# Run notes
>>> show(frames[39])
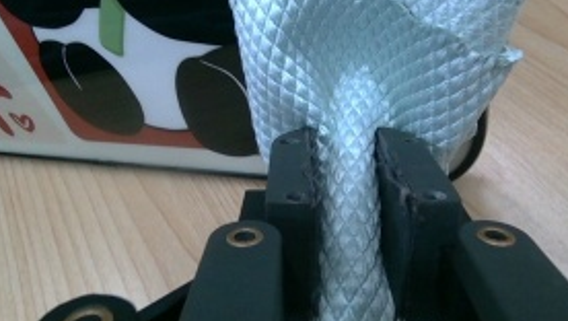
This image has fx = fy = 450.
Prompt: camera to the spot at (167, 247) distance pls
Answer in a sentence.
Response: It's roughly 6.8 inches from the lens.

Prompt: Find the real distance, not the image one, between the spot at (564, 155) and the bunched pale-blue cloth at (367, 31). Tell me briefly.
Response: ~3.3 inches

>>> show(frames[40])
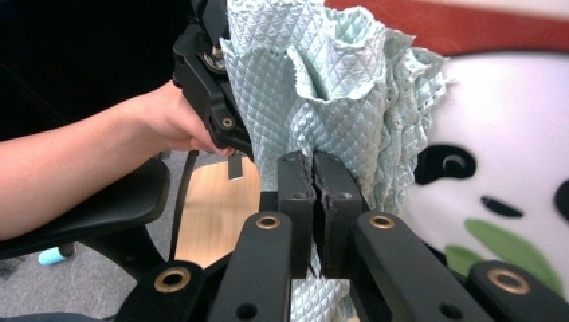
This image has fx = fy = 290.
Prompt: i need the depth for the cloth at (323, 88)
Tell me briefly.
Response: Looks like 3.7 inches.

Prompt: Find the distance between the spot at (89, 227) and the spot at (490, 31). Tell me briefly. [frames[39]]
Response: Somewhere around 6.7 inches.

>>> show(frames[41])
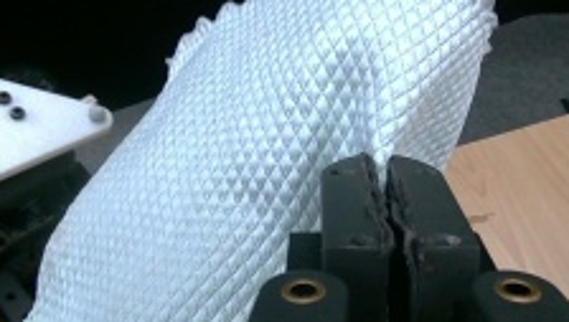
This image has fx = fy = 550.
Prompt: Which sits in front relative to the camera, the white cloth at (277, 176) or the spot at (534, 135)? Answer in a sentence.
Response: The closer one is the white cloth at (277, 176).

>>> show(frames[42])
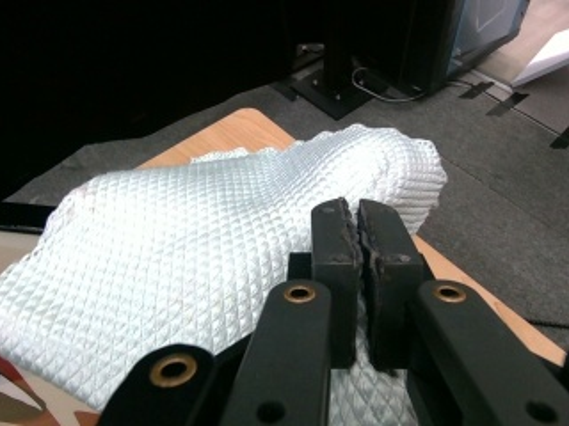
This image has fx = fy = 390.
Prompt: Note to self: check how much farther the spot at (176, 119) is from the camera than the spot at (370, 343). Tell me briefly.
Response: 51.0 inches farther.

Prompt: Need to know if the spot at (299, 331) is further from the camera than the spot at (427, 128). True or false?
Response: false

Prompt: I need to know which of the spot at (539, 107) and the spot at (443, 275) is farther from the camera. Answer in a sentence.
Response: The spot at (539, 107) is deeper.

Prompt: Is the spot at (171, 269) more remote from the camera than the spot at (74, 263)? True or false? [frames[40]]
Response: false

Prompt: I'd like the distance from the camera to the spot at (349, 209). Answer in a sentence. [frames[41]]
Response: That's 3.4 inches.

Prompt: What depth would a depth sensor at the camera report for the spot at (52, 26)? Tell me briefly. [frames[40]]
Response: Maybe 37.9 inches.

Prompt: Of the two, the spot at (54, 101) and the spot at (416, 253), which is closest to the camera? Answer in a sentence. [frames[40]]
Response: That would be the spot at (416, 253).

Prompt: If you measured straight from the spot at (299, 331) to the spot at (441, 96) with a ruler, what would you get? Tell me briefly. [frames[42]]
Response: About 64.9 inches apart.

